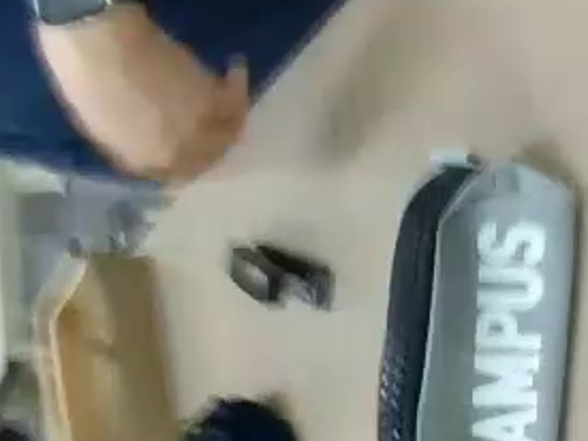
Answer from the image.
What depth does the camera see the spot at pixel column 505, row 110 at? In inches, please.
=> 18.1 inches
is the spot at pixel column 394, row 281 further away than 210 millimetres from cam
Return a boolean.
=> True
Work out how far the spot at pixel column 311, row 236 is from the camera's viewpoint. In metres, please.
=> 0.633 metres
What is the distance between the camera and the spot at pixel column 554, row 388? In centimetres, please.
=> 39.7 centimetres
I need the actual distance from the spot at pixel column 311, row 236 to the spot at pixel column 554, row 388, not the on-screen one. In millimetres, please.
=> 280 millimetres
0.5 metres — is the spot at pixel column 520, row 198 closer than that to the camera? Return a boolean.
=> True
